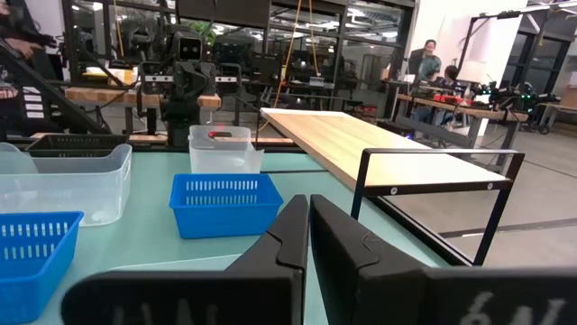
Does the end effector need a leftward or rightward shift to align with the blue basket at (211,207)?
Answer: left
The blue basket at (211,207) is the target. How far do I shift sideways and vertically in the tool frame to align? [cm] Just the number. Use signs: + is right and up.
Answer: -11.1, -13.6
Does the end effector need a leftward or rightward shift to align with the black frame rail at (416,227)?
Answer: right
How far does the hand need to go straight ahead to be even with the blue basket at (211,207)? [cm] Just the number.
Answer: 24.7
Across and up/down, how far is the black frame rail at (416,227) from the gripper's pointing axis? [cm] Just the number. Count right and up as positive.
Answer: 19.9, -21.1
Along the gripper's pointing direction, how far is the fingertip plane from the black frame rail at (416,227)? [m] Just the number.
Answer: 0.315
